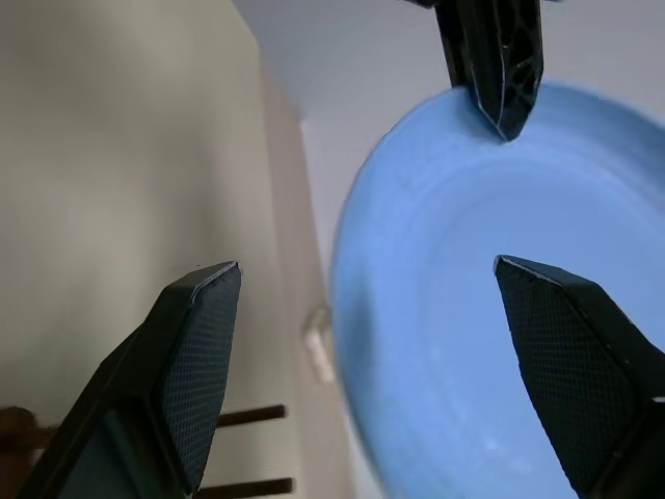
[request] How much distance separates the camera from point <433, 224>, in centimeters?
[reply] 16.0
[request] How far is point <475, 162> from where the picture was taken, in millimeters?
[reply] 170
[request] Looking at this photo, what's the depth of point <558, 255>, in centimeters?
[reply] 16.8
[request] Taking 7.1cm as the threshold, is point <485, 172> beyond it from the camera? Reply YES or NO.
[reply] YES
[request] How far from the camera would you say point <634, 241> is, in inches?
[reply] 6.8
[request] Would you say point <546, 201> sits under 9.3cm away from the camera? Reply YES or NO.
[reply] NO
